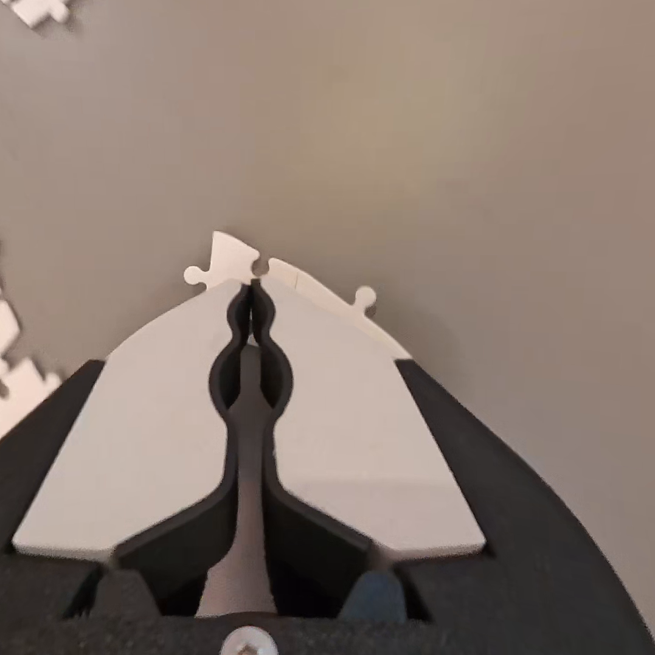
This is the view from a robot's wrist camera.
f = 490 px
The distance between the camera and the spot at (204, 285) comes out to 148 mm.
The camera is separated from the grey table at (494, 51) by 141 mm.
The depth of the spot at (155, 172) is 149 mm.
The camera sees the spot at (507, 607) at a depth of 61 mm.
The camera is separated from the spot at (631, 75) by 138 mm.
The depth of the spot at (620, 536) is 137 mm.
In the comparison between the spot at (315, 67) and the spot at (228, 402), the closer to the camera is the spot at (228, 402).
